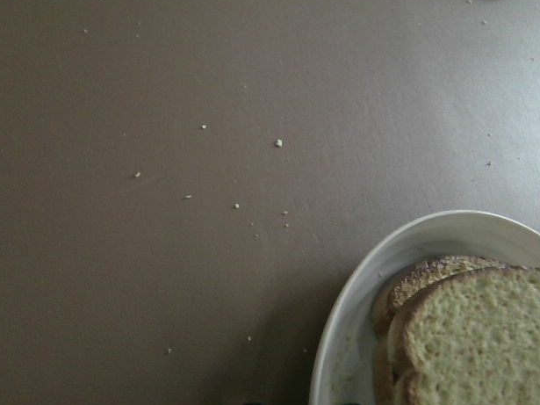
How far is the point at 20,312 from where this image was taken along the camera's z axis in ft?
0.514

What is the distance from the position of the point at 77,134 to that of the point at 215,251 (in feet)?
0.267

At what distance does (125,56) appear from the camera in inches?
8.09

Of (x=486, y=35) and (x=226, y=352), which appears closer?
(x=226, y=352)

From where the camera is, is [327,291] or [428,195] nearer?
[327,291]

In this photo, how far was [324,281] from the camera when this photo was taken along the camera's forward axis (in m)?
0.202

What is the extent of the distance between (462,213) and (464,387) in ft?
0.283

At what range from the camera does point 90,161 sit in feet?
0.601

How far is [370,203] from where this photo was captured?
0.226m

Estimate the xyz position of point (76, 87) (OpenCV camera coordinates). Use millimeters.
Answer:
(-90, -54, 192)

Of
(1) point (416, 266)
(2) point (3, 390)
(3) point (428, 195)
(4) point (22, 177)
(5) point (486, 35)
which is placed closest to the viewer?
(2) point (3, 390)

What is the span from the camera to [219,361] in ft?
0.572

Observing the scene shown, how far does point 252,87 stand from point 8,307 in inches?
6.05

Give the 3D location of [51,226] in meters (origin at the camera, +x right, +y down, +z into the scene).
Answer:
(-0.090, 0.010, 0.170)

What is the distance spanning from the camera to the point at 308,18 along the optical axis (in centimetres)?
25.6

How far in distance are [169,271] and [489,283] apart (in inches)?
5.53

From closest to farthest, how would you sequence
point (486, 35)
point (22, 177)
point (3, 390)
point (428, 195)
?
point (3, 390), point (22, 177), point (428, 195), point (486, 35)

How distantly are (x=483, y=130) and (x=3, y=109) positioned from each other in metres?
0.279

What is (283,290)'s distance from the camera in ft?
0.635

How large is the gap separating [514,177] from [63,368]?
0.282 meters

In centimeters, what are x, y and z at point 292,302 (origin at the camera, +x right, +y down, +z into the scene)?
(1.1, 4.8, 19.3)

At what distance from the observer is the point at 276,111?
8.88 inches

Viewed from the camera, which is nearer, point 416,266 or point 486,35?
point 416,266
